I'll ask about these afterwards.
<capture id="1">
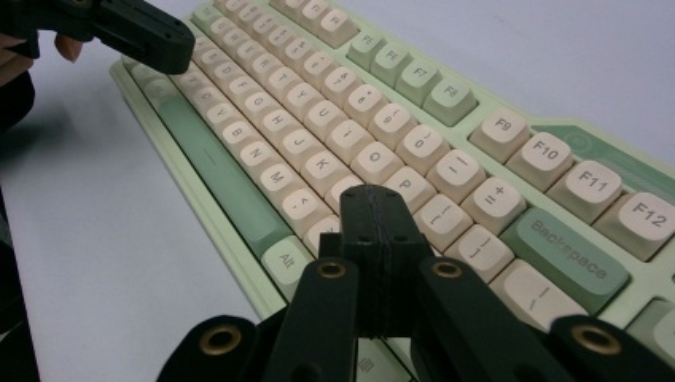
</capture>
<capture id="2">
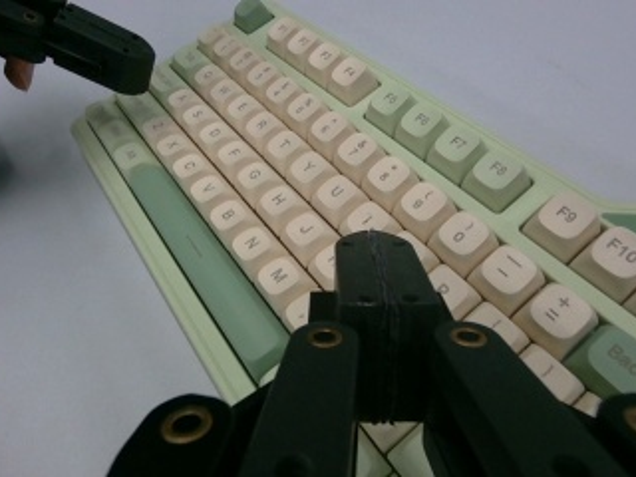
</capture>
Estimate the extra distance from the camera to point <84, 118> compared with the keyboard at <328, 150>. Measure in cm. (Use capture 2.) 6.2 cm
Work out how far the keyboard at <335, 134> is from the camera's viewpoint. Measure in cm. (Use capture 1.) 16.3 cm
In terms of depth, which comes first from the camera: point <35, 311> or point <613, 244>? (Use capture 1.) Point <613, 244>
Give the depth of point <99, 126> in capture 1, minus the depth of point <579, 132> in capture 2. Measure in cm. 3.8 cm
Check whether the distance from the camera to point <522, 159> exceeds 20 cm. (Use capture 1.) No
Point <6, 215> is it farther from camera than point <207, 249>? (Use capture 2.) Yes
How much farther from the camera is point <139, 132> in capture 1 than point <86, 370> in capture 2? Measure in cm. 4.7 cm
